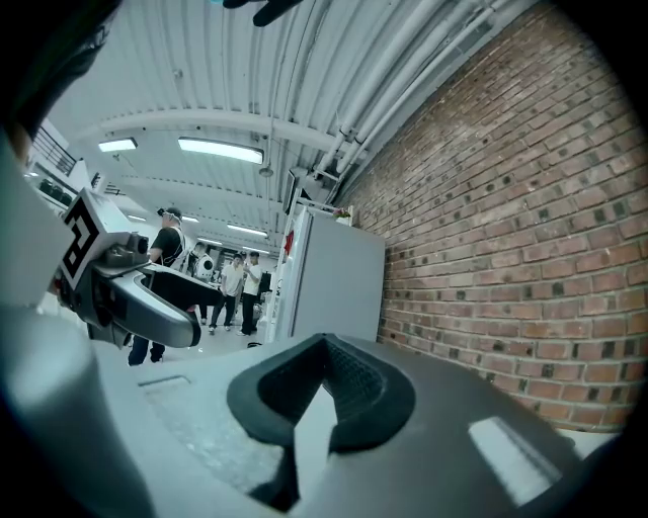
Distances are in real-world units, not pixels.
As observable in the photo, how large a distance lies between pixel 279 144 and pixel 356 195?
1.301 metres

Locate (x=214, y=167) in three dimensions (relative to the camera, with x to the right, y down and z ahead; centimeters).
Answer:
(-201.0, -168.7, 224.9)

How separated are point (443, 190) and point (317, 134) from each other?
62.80 inches

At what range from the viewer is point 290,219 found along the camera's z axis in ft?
4.354

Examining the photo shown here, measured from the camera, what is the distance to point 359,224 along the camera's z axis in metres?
1.485

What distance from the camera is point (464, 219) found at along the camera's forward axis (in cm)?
52.4

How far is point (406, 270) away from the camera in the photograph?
81.8 cm

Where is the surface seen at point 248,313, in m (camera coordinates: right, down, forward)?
(-1.503, 1.108, 2.843)

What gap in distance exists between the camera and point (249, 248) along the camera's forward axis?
471.6cm

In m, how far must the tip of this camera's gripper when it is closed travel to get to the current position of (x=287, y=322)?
0.633

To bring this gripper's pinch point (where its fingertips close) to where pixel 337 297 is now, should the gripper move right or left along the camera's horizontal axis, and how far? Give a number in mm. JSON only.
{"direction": "right", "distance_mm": 83}

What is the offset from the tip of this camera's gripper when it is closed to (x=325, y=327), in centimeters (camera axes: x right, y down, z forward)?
(2.0, 28.9, 61.8)

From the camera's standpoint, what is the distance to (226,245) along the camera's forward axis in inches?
178.13

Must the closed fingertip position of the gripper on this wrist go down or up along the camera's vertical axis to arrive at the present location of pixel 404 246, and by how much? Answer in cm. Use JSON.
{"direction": "up", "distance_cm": 12.7}

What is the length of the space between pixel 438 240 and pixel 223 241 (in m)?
5.412

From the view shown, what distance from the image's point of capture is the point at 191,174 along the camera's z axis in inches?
94.23

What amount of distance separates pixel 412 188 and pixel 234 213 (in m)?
4.541

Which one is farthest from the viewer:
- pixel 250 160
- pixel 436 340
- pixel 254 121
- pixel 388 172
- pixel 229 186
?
pixel 229 186

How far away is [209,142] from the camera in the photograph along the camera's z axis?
1.320 metres

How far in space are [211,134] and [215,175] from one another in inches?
42.34

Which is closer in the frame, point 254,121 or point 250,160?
point 254,121

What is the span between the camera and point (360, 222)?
4.857 feet

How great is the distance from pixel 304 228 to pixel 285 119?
1.660 metres

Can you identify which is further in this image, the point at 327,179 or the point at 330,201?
the point at 330,201

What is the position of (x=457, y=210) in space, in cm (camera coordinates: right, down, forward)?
(62.1, -22.0, 56.2)

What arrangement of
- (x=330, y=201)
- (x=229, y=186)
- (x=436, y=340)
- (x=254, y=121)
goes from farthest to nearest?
(x=229, y=186) → (x=330, y=201) → (x=254, y=121) → (x=436, y=340)
